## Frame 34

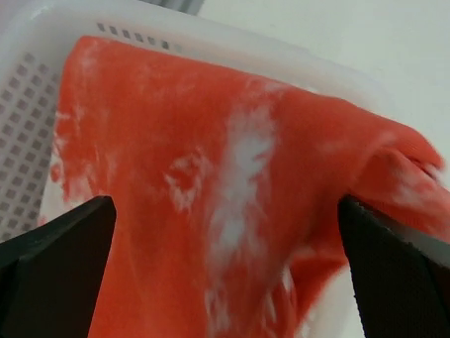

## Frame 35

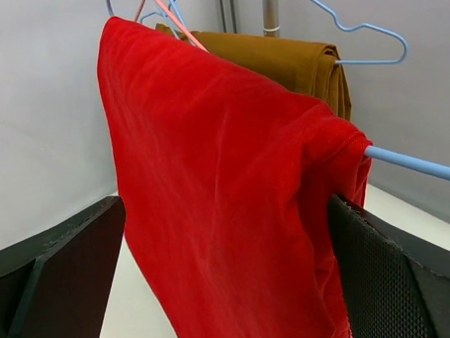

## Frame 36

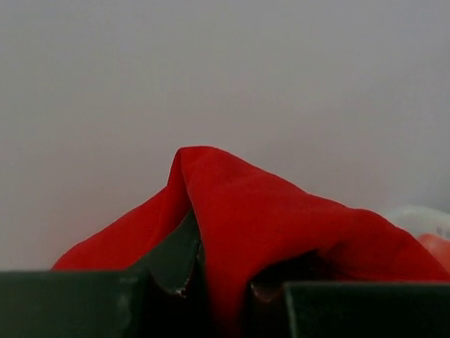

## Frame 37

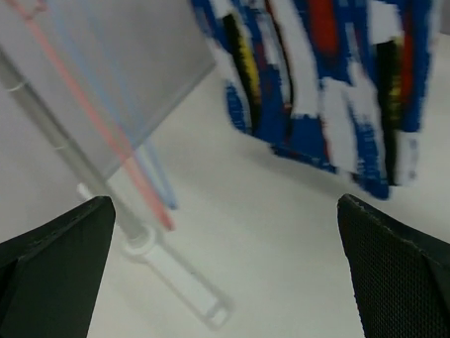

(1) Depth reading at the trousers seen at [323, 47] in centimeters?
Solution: 32.2
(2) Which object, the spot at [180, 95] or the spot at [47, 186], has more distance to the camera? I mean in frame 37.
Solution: spot at [180, 95]
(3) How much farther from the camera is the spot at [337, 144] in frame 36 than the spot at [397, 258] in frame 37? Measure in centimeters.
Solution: 28.4
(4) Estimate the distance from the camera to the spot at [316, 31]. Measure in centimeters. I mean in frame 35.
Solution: 62.4
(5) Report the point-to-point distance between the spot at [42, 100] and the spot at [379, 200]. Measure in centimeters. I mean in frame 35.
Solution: 54.4
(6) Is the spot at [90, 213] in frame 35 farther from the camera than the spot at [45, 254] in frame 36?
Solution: No
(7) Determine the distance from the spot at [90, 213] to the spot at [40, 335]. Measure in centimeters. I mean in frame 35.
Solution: 4.3
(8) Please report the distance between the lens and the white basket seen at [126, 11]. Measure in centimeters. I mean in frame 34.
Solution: 25.6
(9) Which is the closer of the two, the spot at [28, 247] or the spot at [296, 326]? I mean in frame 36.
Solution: spot at [296, 326]
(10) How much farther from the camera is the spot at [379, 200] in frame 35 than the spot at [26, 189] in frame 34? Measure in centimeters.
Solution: 31.1
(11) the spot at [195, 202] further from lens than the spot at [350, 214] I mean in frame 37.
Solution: Yes
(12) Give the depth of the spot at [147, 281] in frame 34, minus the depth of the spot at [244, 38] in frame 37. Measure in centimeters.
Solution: -17.3
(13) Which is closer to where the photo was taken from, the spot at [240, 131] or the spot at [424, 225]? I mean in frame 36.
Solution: spot at [240, 131]
